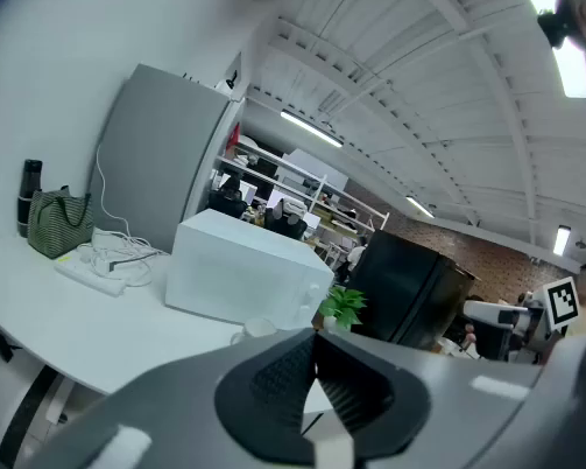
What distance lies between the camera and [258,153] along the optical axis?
343.8 cm

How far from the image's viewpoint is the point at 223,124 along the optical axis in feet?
2.266

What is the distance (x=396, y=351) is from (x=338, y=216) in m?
3.864

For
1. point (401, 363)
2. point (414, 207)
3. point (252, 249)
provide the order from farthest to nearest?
point (414, 207) > point (252, 249) > point (401, 363)

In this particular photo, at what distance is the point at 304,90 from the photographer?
2.370m

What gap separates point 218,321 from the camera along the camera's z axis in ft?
1.538

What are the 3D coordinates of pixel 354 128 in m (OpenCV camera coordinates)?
(1.074, -1.929, 2.825)

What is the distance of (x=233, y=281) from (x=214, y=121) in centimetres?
67.6

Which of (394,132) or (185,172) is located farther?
(394,132)

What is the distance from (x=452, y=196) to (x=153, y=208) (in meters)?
4.185

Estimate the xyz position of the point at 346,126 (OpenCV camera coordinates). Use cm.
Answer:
(94.2, -200.1, 288.9)

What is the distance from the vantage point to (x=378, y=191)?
13.920ft

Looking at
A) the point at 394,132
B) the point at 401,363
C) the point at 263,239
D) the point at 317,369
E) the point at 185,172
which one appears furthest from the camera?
the point at 394,132

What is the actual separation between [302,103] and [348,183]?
7.894 ft

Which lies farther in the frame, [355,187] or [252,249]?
[355,187]

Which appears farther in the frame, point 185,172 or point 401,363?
point 185,172

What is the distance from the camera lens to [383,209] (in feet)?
15.249

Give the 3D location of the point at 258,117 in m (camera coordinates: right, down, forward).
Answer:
(-0.780, -2.495, 3.411)

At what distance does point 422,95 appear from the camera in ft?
4.519

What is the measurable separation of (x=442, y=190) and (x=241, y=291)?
4293 millimetres

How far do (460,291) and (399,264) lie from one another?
305mm

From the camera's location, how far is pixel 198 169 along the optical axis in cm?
71.7

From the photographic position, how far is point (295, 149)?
4187 millimetres
